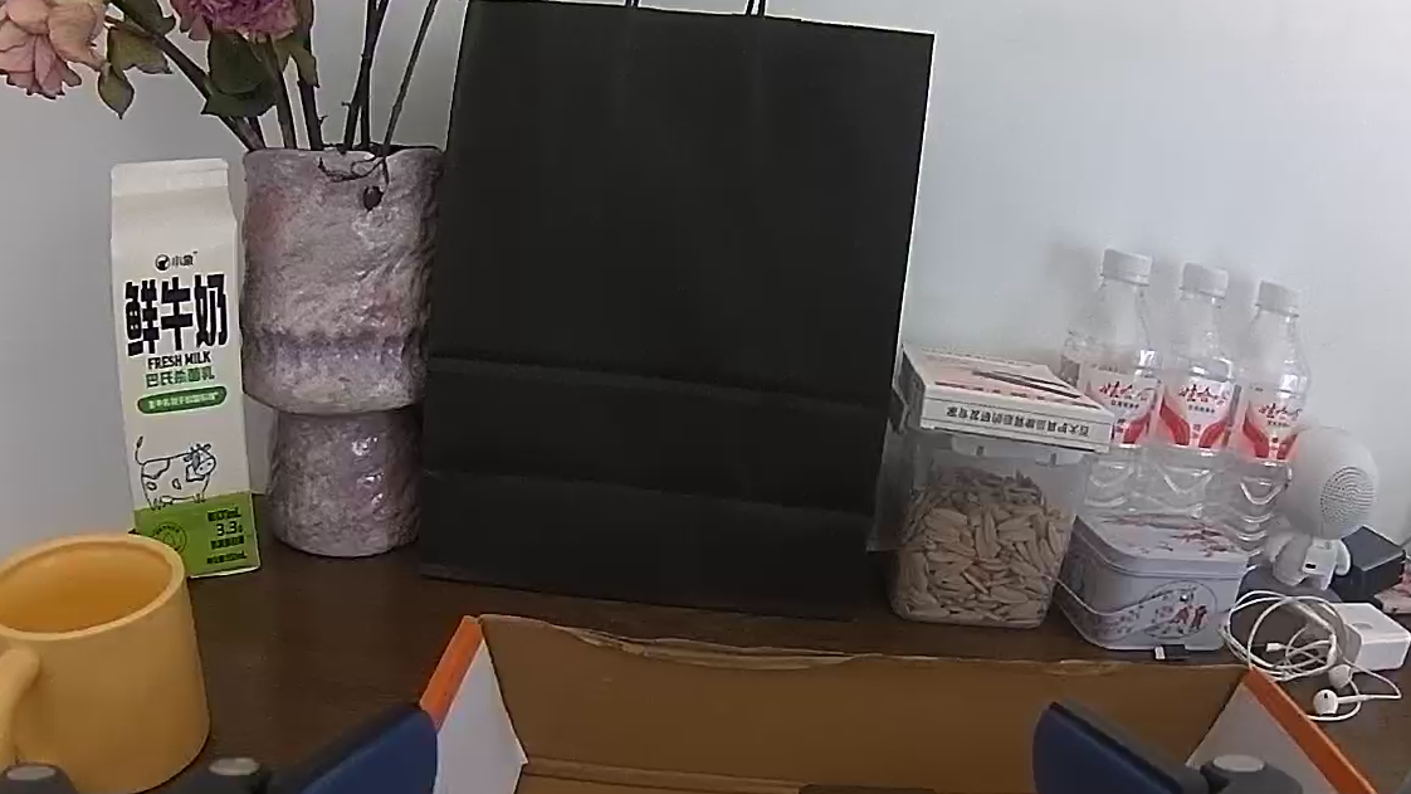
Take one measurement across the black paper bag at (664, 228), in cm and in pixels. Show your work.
True span ≈ 24.8 cm
Edges: (442, 202), (905, 257)
Span in pixels = √((905 - 442)² + (257 - 202)²) = 466 px
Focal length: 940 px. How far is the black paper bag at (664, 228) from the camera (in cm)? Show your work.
Depth = focal length × true span / span in pixels = 940 × 24.8 / 466 = 50.0 cm
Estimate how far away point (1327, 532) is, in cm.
59.4
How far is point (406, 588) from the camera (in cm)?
51.1
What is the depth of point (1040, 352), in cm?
61.1
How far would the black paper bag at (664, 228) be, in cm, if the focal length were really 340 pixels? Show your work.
Depth = focal length × true span / span in pixels = 340 × 24.8 / 466 = 18.1 cm
